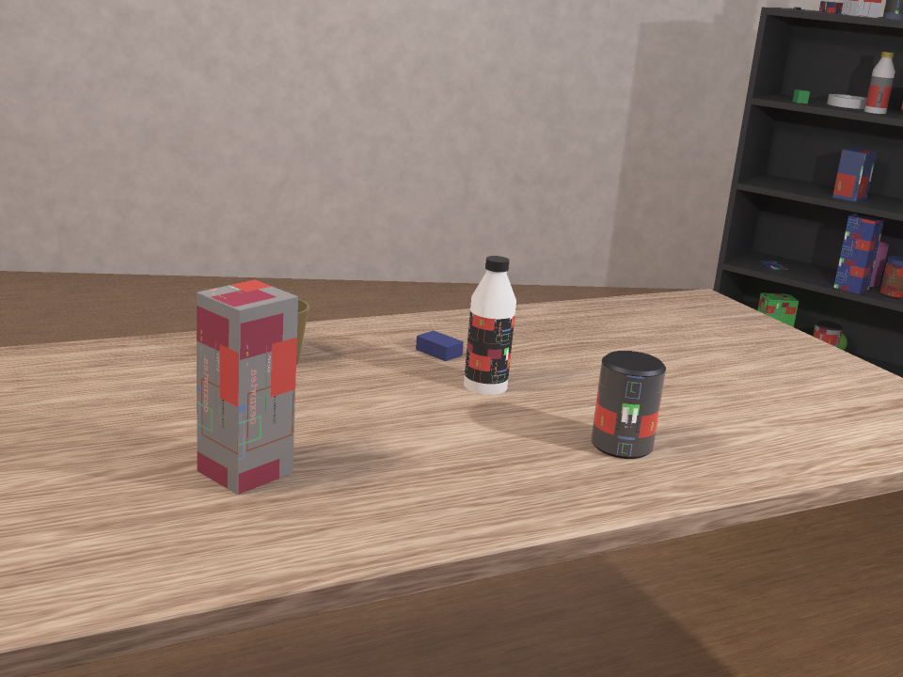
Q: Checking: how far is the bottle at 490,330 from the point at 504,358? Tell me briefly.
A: Straight line: 0.05 m.
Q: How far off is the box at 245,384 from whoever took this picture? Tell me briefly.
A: Somewhere near 1.04 m.
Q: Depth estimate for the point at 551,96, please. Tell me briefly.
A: Somewhere near 4.14 m.
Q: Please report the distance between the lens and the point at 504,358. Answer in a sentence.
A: I'd estimate 1.37 m.
